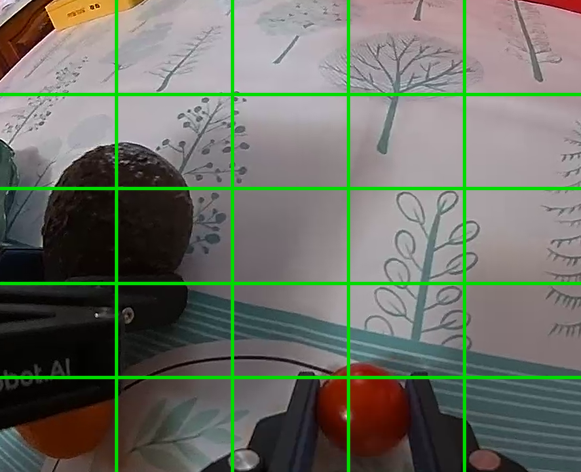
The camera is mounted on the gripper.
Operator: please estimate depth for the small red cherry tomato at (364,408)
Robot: 9.8 centimeters
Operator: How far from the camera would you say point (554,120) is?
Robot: 18.0 centimeters
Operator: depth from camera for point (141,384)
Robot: 14.4 centimeters
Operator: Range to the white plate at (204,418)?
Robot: 13.1 centimeters
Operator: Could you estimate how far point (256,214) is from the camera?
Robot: 17.9 centimeters
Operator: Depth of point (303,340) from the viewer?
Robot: 14.1 centimeters
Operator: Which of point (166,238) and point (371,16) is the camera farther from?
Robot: point (371,16)
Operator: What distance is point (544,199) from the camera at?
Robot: 15.3 centimeters
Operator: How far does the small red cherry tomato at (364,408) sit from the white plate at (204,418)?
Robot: 6.4 centimeters
